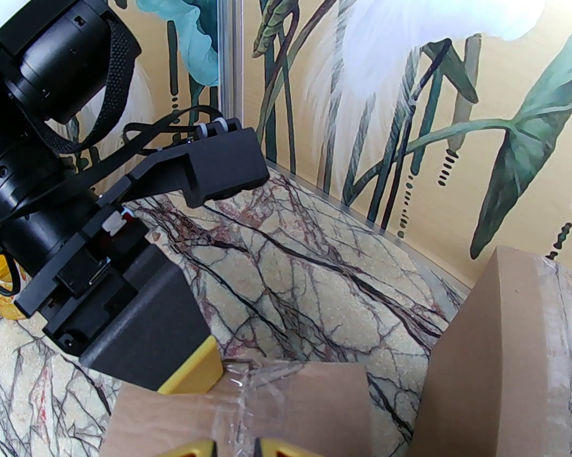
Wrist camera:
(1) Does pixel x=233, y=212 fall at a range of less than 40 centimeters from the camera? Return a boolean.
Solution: False
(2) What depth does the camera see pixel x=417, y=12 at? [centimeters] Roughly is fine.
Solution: 36 centimeters.
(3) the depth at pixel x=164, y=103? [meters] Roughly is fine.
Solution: 0.60 meters.
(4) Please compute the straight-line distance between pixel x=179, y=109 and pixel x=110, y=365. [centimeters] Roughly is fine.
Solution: 59 centimeters.
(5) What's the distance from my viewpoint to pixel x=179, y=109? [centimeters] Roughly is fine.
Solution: 63 centimeters.
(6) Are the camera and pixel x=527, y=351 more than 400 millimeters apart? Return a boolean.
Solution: False
